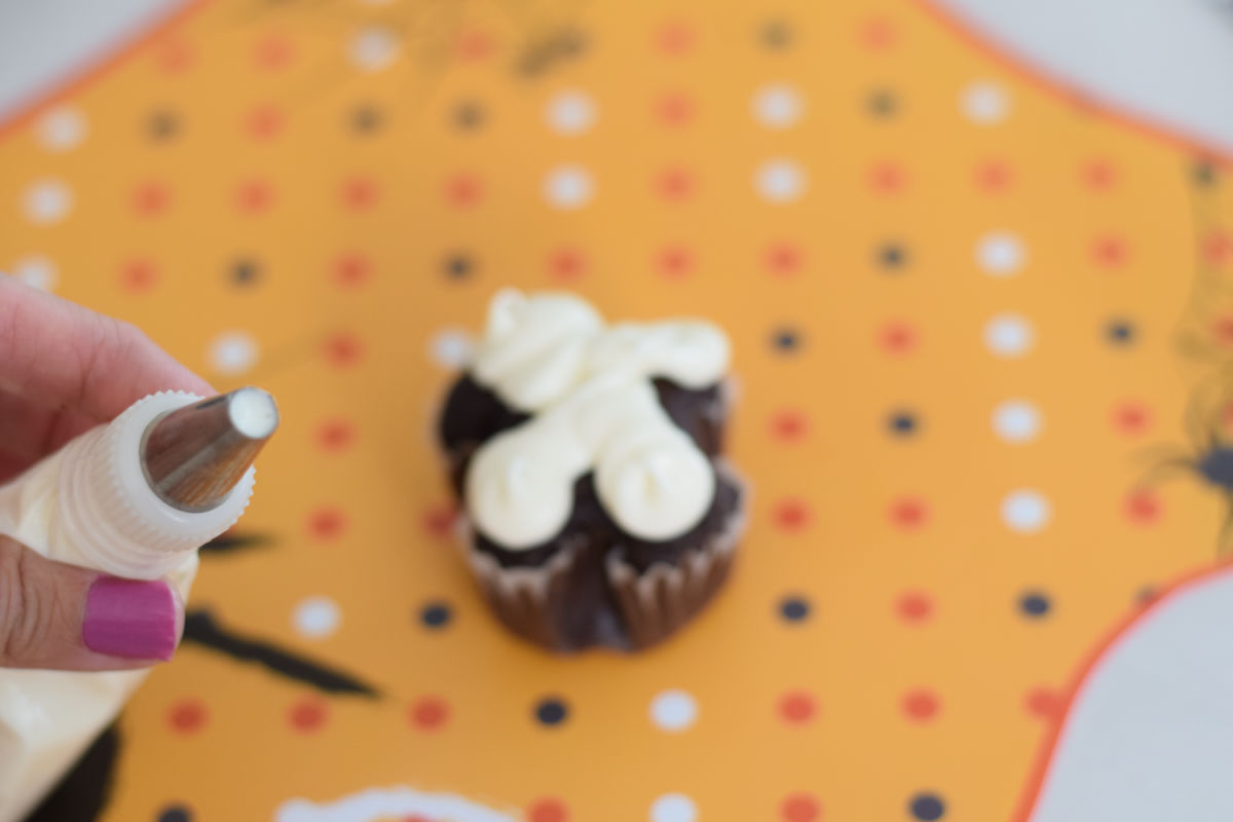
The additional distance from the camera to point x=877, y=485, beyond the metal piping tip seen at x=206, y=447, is 11.1 cm.
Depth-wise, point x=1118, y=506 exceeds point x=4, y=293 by 5.6 cm.
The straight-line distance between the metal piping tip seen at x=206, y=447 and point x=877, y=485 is 15.8 cm.
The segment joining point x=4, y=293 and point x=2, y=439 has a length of 4.5 cm.
